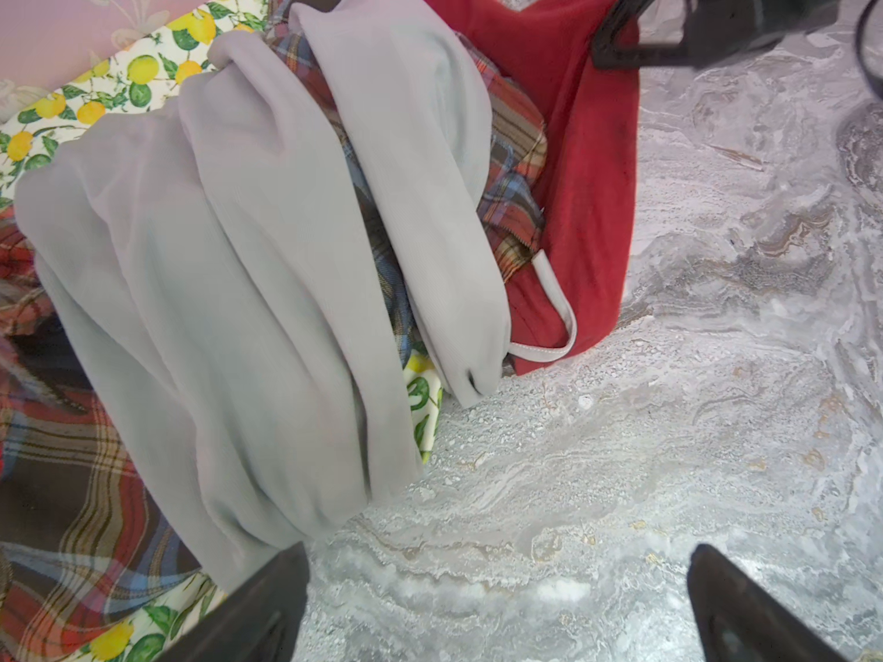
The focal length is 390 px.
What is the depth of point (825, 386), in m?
0.297
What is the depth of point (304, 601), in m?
0.093
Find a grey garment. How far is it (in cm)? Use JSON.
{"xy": [189, 219], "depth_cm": 16.4}
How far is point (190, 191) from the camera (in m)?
0.167
